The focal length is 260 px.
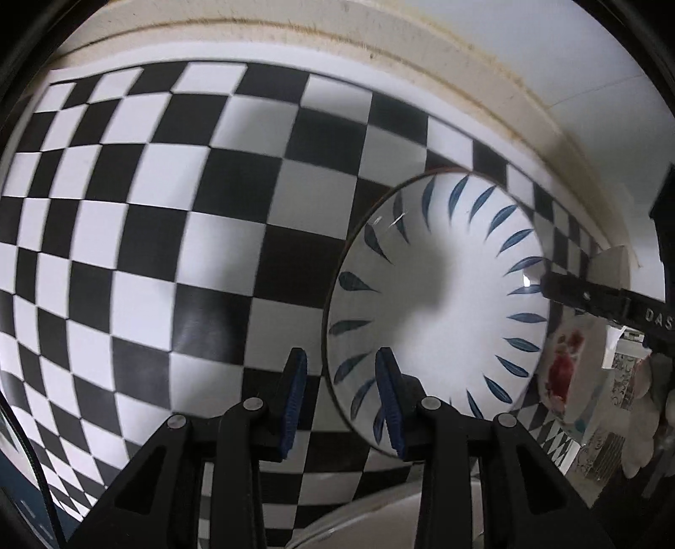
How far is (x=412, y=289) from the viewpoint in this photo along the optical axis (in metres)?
0.149

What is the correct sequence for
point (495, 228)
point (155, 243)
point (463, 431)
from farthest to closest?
point (495, 228) → point (155, 243) → point (463, 431)

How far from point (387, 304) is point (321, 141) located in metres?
0.100

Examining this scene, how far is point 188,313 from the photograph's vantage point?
116 millimetres

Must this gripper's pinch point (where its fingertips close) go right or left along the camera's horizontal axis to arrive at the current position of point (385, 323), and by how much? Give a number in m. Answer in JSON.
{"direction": "right", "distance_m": 0.026}

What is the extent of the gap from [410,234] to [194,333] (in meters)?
0.131

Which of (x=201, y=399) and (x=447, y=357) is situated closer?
(x=201, y=399)

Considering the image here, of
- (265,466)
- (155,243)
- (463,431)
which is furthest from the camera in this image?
(265,466)

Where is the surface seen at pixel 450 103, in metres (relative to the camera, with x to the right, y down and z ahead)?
(0.086, -0.141, 0.152)

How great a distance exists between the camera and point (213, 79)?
0.354 ft

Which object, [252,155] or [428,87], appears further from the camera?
[428,87]

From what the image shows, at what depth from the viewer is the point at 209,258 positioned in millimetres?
118

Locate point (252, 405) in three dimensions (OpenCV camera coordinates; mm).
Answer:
(-27, 38, 72)

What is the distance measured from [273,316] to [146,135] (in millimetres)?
134

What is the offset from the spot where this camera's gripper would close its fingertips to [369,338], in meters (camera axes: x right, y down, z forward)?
(0.016, -0.006, 0.009)

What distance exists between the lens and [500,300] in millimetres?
163

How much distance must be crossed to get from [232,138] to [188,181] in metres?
0.034

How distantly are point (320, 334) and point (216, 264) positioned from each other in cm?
6.5

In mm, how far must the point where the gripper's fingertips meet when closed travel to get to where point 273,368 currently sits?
36

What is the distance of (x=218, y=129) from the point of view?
0.114m

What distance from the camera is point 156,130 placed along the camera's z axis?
103mm

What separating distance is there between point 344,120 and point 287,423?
0.154 meters

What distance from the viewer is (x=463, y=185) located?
0.469 feet

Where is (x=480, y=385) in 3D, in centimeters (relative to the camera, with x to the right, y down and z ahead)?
(9.9, 7.1, 15.3)

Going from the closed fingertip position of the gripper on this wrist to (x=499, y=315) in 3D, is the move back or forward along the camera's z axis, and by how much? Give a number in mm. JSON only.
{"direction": "forward", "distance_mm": 32}

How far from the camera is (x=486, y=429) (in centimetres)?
6.4

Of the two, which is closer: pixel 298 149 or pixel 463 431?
pixel 463 431
